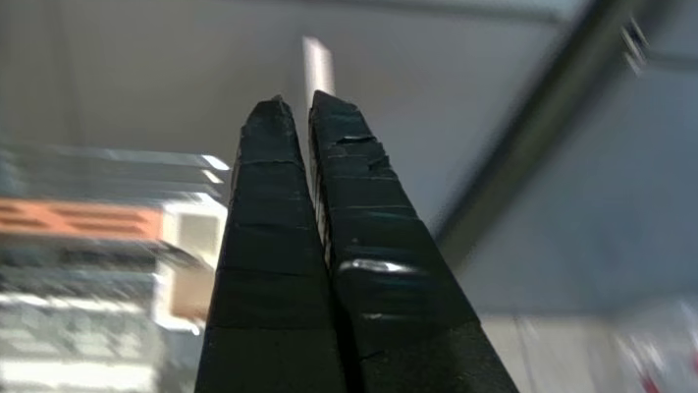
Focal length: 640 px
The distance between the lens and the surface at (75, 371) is 102cm.
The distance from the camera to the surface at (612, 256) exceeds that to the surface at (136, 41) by 40cm.
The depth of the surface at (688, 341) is 134cm.
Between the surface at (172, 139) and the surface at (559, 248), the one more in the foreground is the surface at (172, 139).
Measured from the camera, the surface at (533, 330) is 142cm away.
